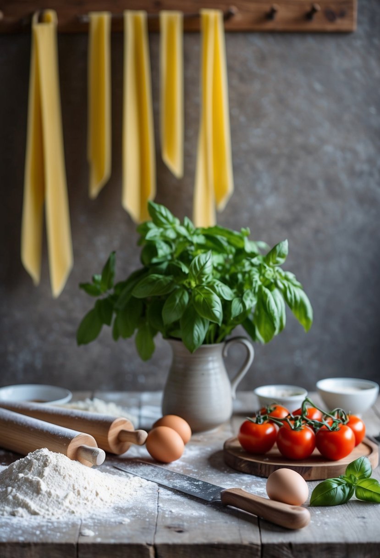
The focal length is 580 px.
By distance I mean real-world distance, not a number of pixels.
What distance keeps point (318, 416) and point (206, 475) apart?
0.27m

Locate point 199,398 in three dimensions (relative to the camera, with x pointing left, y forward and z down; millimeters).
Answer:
(-22, 1304, 268)

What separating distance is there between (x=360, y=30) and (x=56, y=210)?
1093mm

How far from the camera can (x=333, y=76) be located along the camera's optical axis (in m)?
1.82

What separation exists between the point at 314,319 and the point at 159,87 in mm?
887

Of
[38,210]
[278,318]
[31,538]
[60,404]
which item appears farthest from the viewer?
[38,210]

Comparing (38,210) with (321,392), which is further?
(38,210)

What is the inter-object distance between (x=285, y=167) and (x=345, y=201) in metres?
0.22

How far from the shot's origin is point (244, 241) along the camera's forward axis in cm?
133

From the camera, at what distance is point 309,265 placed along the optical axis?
73.8 inches

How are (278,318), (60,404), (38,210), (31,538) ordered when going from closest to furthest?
(31,538), (278,318), (60,404), (38,210)

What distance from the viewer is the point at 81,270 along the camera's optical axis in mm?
1865

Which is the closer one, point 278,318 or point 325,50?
point 278,318

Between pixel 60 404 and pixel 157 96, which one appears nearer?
pixel 60 404

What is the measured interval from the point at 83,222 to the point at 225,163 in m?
0.49

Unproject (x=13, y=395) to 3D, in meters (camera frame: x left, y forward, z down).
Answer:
(0.47, 1.55, 0.31)

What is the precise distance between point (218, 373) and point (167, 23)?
1.04 m

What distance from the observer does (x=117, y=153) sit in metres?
1.83

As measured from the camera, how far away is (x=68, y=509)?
935 millimetres

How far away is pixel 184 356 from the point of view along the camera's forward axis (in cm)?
132

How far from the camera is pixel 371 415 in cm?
155

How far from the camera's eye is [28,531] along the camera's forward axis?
0.87 meters

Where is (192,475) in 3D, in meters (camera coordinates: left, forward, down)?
(-0.01, 1.11, 0.37)
